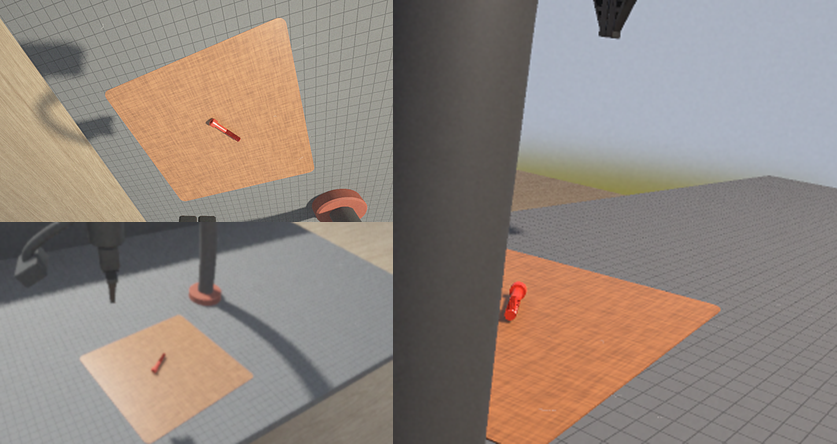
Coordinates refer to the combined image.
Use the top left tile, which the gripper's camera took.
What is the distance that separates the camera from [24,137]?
57.31 inches

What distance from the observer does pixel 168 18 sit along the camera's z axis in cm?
23.7

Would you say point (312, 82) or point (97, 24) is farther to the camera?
point (312, 82)

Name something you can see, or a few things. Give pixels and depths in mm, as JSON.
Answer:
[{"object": "bolt", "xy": [224, 129], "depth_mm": 303}]

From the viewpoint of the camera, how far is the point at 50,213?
1957 mm

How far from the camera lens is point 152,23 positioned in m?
0.240

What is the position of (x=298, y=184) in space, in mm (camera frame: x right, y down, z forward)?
(192, 139, 373)

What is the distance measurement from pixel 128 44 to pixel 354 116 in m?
0.337

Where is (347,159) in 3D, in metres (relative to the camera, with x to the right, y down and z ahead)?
(0.255, 0.082, 0.335)

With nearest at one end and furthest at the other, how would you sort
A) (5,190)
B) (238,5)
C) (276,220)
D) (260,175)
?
(238,5), (260,175), (276,220), (5,190)

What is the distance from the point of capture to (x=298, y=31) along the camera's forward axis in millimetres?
237

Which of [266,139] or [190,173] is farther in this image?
[190,173]

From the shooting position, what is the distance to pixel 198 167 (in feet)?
1.184

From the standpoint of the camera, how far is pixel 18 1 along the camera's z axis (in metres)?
0.235

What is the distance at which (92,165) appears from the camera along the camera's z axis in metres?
1.575

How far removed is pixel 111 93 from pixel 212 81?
14.9 cm

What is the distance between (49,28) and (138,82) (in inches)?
4.89

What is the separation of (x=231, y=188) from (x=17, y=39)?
16.14 inches
